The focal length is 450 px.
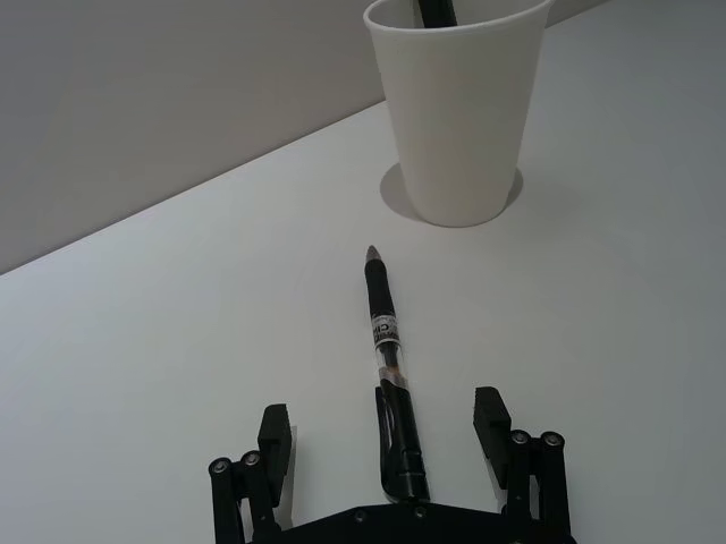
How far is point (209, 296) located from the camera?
0.257 m

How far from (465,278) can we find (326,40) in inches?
9.69

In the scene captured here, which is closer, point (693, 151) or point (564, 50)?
point (693, 151)

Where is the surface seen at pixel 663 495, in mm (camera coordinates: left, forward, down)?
(-102, 151, 79)

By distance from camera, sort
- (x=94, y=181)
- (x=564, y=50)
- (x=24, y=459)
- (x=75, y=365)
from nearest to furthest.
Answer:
(x=24, y=459), (x=75, y=365), (x=94, y=181), (x=564, y=50)

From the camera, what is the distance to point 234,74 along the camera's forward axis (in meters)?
0.332

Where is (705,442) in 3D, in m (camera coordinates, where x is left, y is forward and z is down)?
(-0.125, 0.162, 0.065)

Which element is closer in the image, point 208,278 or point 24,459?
point 24,459

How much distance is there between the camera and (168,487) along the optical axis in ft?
0.585

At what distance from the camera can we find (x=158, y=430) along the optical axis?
198mm

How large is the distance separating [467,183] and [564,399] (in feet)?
0.400

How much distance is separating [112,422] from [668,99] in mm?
434

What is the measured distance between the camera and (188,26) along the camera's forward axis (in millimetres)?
297

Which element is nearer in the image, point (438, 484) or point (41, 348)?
point (438, 484)

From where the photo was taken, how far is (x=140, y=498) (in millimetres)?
177

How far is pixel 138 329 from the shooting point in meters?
0.246

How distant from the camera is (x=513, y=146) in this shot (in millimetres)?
240

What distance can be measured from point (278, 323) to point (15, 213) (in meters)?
0.198

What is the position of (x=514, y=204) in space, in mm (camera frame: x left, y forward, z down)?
(-93, 279, -38)

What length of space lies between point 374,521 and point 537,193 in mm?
227

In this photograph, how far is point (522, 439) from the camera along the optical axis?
15.3 cm

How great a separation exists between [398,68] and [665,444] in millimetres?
189

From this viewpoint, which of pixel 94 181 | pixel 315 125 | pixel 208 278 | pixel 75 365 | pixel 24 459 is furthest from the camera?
pixel 315 125
